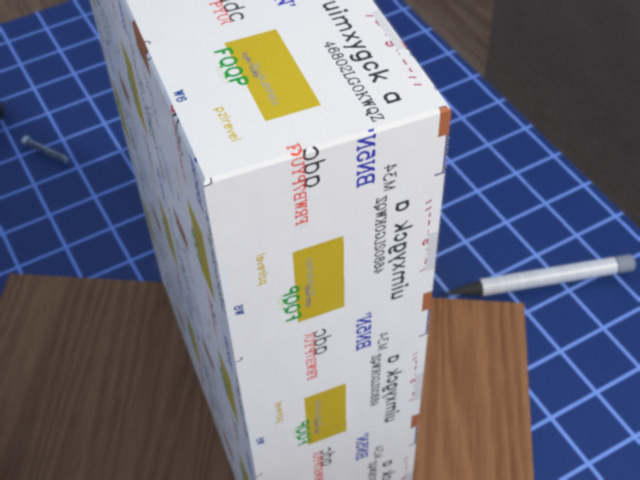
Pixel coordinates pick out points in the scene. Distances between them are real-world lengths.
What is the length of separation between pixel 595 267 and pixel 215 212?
1.010 feet

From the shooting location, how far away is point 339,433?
29.9 cm

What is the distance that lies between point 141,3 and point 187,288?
12.2 centimetres

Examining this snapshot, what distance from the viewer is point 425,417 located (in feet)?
1.397

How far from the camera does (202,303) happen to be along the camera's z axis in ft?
0.948

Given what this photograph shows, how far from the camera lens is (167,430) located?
42.5cm

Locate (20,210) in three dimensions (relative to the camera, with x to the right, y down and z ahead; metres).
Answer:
(-0.162, -0.016, 0.514)

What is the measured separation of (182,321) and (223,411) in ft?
0.267

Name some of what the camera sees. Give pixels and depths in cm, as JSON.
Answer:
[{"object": "bolt", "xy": [44, 149], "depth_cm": 53.7}]

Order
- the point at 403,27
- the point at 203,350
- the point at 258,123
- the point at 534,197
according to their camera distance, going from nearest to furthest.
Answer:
the point at 258,123, the point at 203,350, the point at 534,197, the point at 403,27

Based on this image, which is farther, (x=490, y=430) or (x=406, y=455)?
(x=490, y=430)

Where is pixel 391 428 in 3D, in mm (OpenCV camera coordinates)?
(23, 62, 311)

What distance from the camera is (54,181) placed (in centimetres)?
52.7

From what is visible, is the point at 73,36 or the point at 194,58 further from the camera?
the point at 73,36

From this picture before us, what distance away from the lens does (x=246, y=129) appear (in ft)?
0.670

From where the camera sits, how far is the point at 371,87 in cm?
21.2

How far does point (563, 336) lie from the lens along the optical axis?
1.486ft

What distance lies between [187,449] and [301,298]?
0.204m
